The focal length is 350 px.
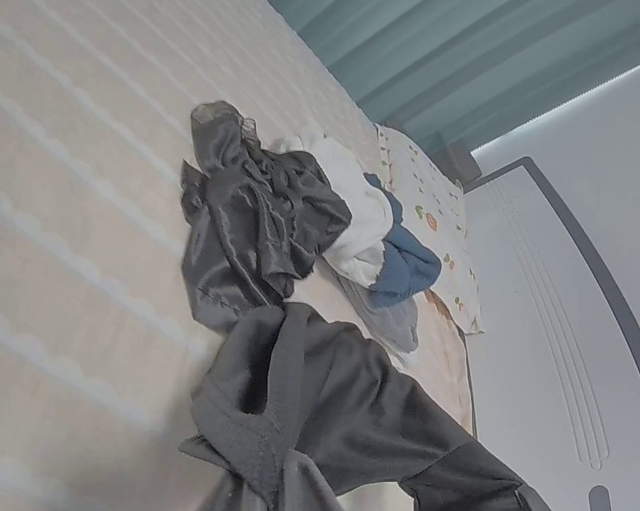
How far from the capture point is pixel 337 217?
0.431 meters

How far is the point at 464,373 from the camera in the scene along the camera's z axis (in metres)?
0.853

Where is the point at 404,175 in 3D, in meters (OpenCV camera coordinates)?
(0.246, -0.231, 1.006)

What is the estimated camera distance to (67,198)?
0.793 ft

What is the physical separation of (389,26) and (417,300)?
1194 mm

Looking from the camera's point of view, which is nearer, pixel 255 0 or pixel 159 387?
pixel 159 387

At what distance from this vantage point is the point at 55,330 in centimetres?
19.7

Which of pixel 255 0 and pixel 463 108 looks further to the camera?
pixel 463 108

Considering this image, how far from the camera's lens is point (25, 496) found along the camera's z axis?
134 millimetres

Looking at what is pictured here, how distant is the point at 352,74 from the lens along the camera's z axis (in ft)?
4.970

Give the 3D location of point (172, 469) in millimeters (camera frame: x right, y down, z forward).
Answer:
(-107, 162, 221)

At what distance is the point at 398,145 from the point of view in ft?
3.850

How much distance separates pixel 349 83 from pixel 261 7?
67.3 centimetres

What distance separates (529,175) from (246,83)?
3.663 feet

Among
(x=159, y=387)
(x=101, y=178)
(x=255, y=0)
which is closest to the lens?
(x=159, y=387)

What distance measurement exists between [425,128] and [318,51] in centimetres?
63.4

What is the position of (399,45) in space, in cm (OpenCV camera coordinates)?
(36.2, -90.7, 140.5)

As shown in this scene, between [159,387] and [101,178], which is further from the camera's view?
[101,178]

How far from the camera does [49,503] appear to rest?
14.3cm

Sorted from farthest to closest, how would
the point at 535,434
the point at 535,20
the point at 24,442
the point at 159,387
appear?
1. the point at 535,20
2. the point at 535,434
3. the point at 159,387
4. the point at 24,442

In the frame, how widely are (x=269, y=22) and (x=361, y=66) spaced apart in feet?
2.216

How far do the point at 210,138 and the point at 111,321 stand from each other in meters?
0.258

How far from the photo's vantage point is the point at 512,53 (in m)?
1.354
